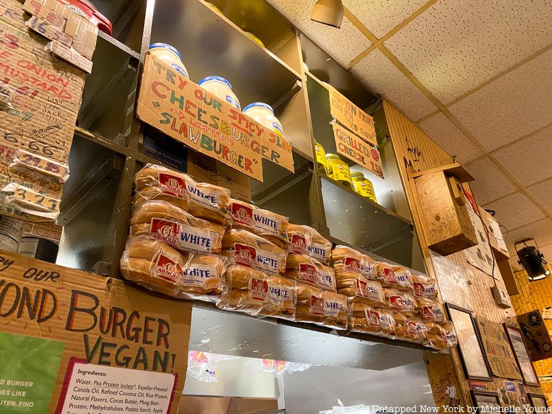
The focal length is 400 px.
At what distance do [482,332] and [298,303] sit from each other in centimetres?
151

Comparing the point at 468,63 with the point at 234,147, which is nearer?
the point at 234,147

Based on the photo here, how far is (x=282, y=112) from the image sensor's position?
1994 millimetres

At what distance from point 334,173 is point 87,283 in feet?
4.31

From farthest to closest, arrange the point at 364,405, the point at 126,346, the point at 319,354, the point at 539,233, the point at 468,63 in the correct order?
the point at 539,233 > the point at 468,63 > the point at 364,405 > the point at 319,354 > the point at 126,346

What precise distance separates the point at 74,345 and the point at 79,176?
543mm

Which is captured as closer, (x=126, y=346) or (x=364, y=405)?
(x=126, y=346)

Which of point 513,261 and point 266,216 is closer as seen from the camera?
point 266,216

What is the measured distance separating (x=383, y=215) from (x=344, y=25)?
1043 millimetres

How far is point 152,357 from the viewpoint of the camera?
0.83 m

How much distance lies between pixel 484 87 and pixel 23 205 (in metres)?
2.67

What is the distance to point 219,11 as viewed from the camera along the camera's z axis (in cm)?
182

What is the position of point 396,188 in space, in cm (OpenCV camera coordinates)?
(70, -11, 231)

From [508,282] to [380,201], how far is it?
5.04ft

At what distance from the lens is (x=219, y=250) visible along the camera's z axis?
101 centimetres

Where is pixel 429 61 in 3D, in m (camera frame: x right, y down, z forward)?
(0.91, -0.86, 2.37)

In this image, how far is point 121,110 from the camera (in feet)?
4.00

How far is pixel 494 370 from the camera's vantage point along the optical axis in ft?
6.71

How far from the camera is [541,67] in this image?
2.44 meters

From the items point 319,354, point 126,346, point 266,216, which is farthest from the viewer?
point 319,354

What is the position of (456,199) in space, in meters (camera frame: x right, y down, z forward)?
(0.97, -0.04, 2.15)

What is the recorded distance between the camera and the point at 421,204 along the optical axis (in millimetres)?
2268

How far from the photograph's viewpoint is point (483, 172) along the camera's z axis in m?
3.38
